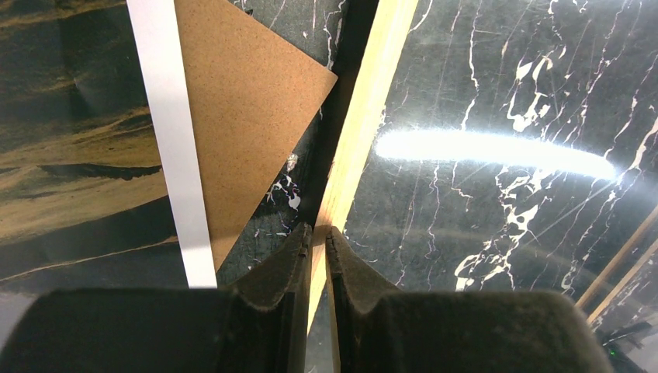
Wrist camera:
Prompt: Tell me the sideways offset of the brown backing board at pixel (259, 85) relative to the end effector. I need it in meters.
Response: left: 0.021

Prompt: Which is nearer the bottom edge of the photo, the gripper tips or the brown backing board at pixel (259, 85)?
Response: the gripper tips

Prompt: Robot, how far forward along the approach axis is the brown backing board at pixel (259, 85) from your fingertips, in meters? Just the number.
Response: 0.024

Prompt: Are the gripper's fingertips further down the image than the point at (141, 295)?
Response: no

